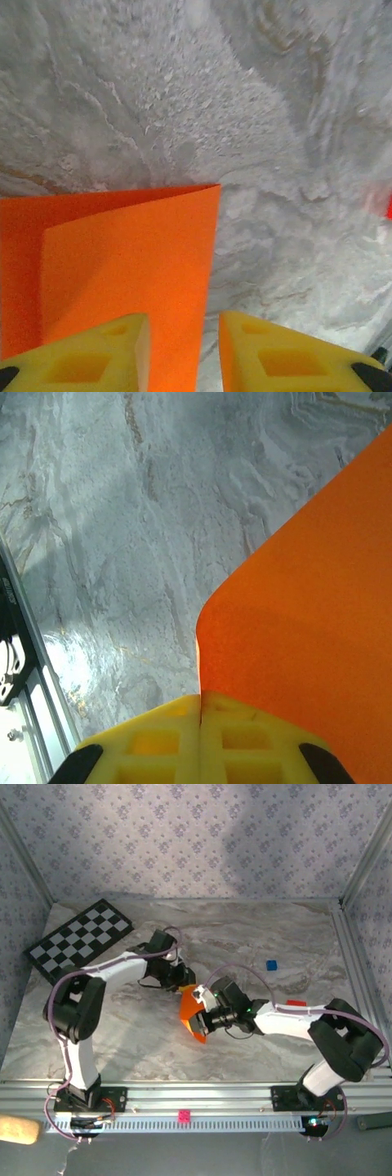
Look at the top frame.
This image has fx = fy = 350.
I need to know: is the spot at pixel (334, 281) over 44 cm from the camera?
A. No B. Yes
A
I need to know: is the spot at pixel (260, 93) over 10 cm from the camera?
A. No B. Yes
B
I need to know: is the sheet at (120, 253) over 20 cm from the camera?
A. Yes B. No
B
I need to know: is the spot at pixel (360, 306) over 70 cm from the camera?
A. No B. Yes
A
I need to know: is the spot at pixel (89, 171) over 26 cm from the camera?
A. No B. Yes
A
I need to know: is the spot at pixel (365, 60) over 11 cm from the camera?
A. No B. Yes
B
